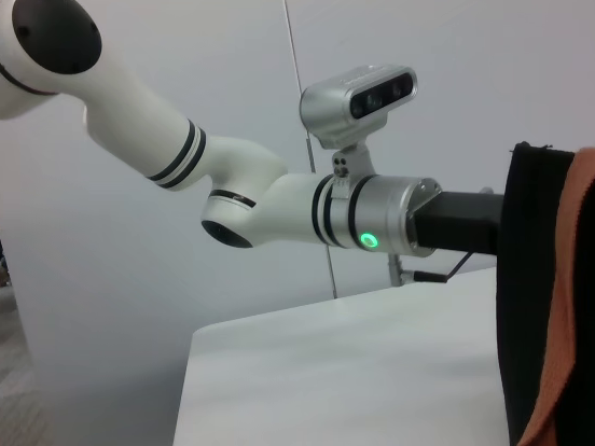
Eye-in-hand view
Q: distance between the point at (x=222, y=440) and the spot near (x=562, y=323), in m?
0.315 meters

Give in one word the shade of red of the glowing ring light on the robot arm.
Green

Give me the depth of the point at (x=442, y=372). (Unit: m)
0.575 meters

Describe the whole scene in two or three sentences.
A white robot arm with dark bands reaches from the upper left towards the right, with a silver camera mounted near its end and a small lit ring on its wrist. Its black end meets a dark fabric item with an orange-pink strip at the right edge. A white surface lies below, and a pale grey wall with a thin vertical seam is behind.

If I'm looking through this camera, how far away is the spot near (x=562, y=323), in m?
0.287 meters

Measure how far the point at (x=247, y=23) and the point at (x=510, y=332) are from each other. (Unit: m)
0.582 meters

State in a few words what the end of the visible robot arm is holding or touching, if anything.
Black fabric with an orange-pink strip

